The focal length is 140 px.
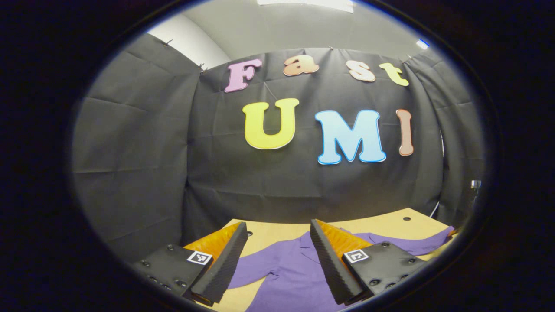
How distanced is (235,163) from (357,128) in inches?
30.59

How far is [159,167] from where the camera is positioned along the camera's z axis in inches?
28.03

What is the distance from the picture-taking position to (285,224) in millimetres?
689

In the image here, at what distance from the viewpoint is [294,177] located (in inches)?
30.08

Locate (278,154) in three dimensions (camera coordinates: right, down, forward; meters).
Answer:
(0.003, -0.030, 0.797)

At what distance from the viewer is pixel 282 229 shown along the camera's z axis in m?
0.63

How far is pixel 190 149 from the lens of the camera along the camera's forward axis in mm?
979

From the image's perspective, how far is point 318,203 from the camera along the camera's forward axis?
721mm

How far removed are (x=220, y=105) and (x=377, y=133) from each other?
1.10 meters

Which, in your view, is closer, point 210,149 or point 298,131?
point 298,131

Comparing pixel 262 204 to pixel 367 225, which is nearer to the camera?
pixel 367 225

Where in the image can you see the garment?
(286, 277)

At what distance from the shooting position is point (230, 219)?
0.86m

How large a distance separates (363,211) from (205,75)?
1.86 metres

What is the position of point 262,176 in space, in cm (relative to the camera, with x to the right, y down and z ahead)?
(-8.7, 11.8, 81.2)

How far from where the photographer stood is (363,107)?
66.5 cm

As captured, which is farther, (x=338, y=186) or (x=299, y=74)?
(x=299, y=74)

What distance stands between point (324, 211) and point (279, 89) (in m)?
0.92
